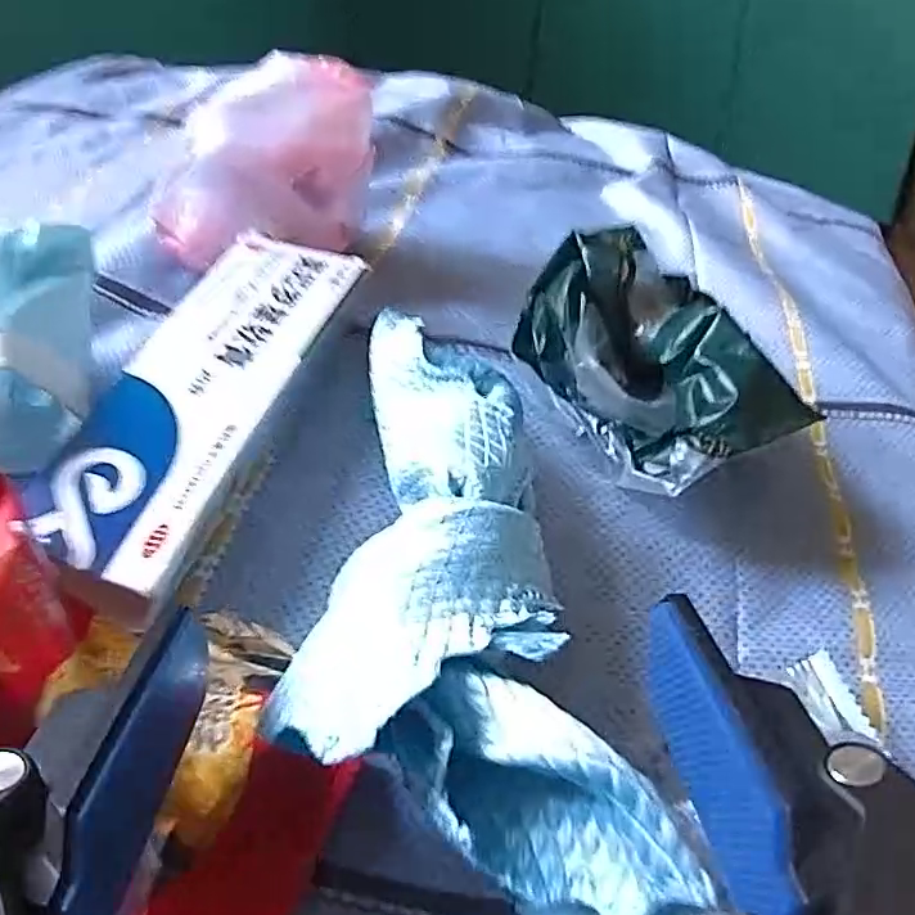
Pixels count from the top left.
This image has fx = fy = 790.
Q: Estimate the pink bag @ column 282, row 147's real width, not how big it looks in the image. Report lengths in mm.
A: Probably around 61mm.
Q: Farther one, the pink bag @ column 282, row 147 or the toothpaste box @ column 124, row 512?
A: It's the pink bag.
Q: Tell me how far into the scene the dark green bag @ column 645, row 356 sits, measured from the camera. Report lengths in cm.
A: It's 18.7cm away.
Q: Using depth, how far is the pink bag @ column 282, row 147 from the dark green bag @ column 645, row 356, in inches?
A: Roughly 5.3in in a straight line.
